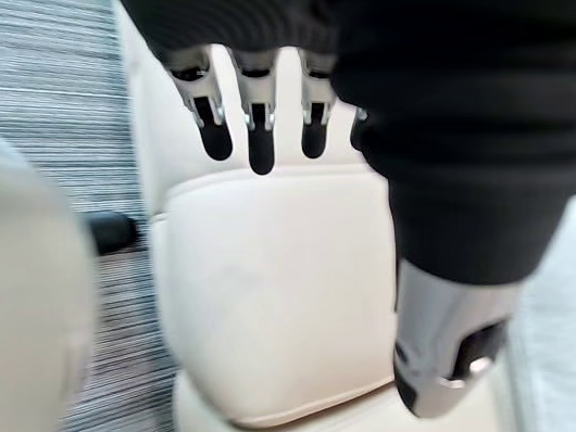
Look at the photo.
Prompt: Identify the one closer to the camera: the spot at (416,286) or the spot at (62,114).
Response: The spot at (416,286)

Prompt: Identify the one closer to the camera: the spot at (476,363) or the spot at (555,404).
Response: The spot at (476,363)

Prompt: Identify the one closer to the camera: the spot at (208,97) or the spot at (104,134).
Response: The spot at (208,97)

Prompt: What distance is there between the spot at (476,363) and the spot at (104,134) (mm)?
Response: 622 millimeters

Prompt: Could you estimate how far the spot at (188,67) is from the camera (mm)?
Response: 113 millimeters

